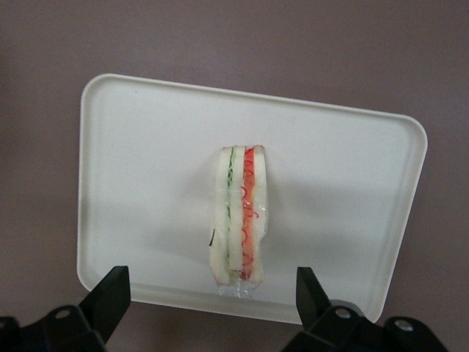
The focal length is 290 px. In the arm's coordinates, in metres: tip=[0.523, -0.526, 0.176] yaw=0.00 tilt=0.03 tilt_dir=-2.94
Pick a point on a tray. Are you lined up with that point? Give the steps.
Tray: at (146, 183)
Going straight down, the gripper lands at: (227, 210)
Gap right in the image ≈ -0.098 m
Gap up in the image ≈ 0.019 m
Image right, in the arm's axes = (cos(yaw), sin(yaw)) = (cos(0.00), sin(0.00)) = (1.000, 0.000)
Image up, in the arm's axes = (-sin(yaw), cos(yaw)) = (0.000, 1.000)
Move = gap right × image right + gap up × image up = -0.098 × (1.000, 0.000) + 0.019 × (0.000, 1.000) = (-0.098, 0.019) m
Goal = tip + move = (0.523, -0.526) + (-0.098, 0.019) = (0.425, -0.507) m
Distance to move = √((-0.098)² + 0.019²) = 0.100 m
Lined up (within 0.02 m)? 0.100 ≥ 0.02, so no
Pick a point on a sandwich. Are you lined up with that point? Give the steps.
Sandwich: at (238, 219)
Going straight down, the gripper lands at: (227, 210)
Gap right in the image ≈ 0.010 m
Gap up in the image ≈ -0.009 m
Image right, in the arm's axes = (cos(yaw), sin(yaw)) = (cos(0.00), sin(0.00)) = (1.000, 0.000)
Image up, in the arm's axes = (-sin(yaw), cos(yaw)) = (0.000, 1.000)
Move = gap right × image right + gap up × image up = 0.010 × (1.000, 0.000) + (-0.009) × (0.000, 1.000) = (0.010, -0.009) m
Goal = tip + move = (0.523, -0.526) + (0.010, -0.009) = (0.533, -0.535) m
Distance to move = √(0.010² + (-0.009)²) = 0.013 m
Lined up (within 0.02 m)? 0.013 < 0.02, so yes
